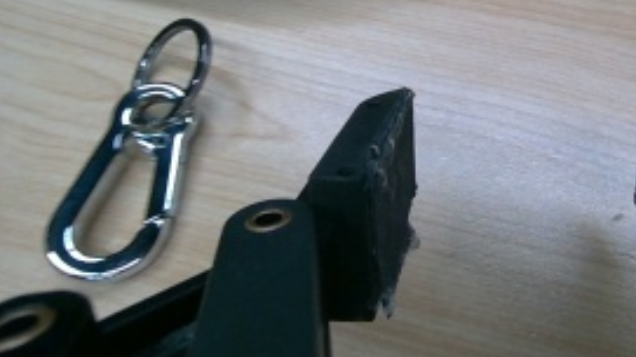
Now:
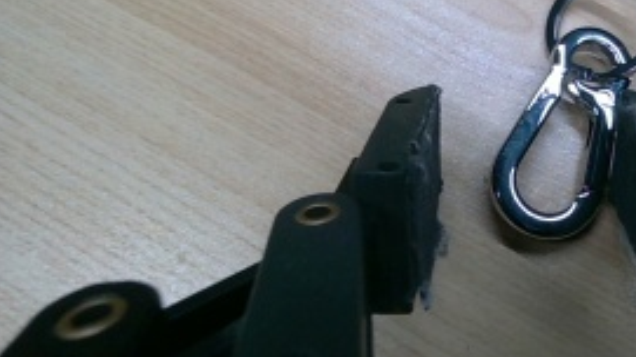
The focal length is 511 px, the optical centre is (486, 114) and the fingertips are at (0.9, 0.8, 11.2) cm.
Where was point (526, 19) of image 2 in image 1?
[116, 88]
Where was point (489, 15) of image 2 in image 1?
[81, 91]
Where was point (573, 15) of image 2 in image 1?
[160, 73]
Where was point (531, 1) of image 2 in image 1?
[123, 70]
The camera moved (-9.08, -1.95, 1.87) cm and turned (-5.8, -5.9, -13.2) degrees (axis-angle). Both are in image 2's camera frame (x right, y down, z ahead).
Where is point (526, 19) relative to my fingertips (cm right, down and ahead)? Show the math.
Same point in image 1: (116, 88)
Lens distortion: small
Corrected for the turn = (116, 88) rotated by (5.8, 5.9, 13.2) degrees = (205, -35)
Shift in x = 205 − 526 = -321 px
Pixels from centre = 205 − 486 = -281 px
Depth = (focal length × move right − pixels from centre × move ahead) / shift = (511 × (-9.08) − (-281) × 1.87) / (-321) = (-4639.88 − (-525.47)) / (-321) = -4114.41 / (-321) = 12.8 cm
Right of the camera = (x − centre x) × depth / focal length = (526 − 486) × 12.8 / 511 = 1.0 cm
Down from the camera = (y − centre y) × depth / focal length = (19 − 114) × 12.8 / 511 = -2.4 cm
From the fingertips = (right, down, depth) − fingertips = (1.0, -2.4, 12.8) − (0.9, 0.8, 11.2) = (0.1, -3.2, 1.6) cm
Between the fingers? no
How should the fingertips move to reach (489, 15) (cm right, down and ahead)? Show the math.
Same point in image 1: (81, 91)
Lens distortion: small
Corrected for the turn = (81, 91) rotated by (5.8, 5.9, 13.2) degrees = (174, -39)
Shift in x = 174 − 489 = -315 px
Pixels from centre = 174 − 486 = -312 px
Depth = (focal length × move right − pixels from centre × move ahead) / shift = (511 × (-9.08) − (-312) × 1.87) / (-315) = (-4639.88 − (-583.44)) / (-315) = -4056.44 / (-315) = 12.9 cm
Right of the camera = (x − centre x) × depth / focal length = (489 − 486) × 12.9 / 511 = 0.1 cm
Down from the camera = (y − centre y) × depth / focal length = (15 − 114) × 12.9 / 511 = -2.5 cm
From the fingertips = (right, down, depth) − fingertips = (0.1, -2.5, 12.9) − (0.9, 0.8, 11.2) = (-0.8, -3.3, 1.7) cm
Between the fingers? no
